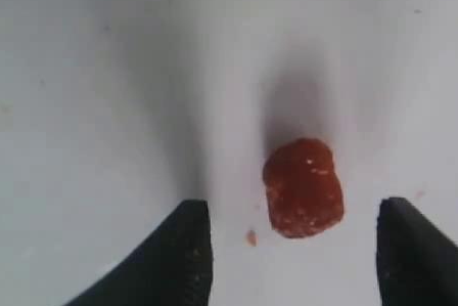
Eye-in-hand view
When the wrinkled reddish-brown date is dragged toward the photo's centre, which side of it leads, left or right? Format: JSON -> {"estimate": "left"}
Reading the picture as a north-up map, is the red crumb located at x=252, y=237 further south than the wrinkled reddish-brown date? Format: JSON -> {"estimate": "yes"}
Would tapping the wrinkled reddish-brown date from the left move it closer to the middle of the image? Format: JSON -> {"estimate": "no"}
